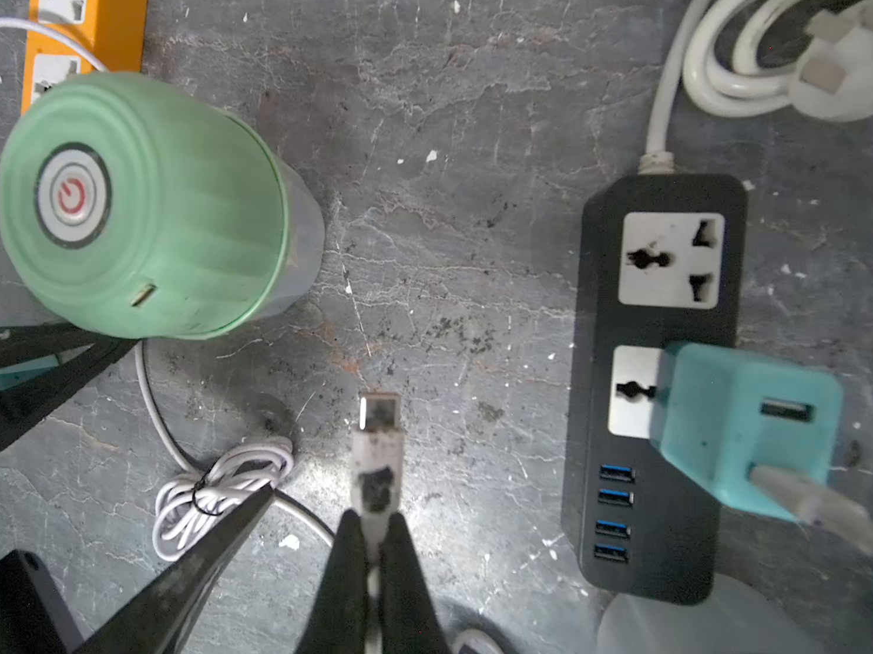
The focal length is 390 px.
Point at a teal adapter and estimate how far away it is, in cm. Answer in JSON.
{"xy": [748, 410], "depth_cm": 11.0}
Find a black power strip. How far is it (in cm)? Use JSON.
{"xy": [661, 226], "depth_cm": 15.2}
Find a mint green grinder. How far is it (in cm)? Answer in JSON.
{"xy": [160, 223], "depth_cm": 11.4}
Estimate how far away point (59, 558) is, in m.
0.268
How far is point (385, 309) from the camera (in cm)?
21.0
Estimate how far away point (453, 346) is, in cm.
20.2
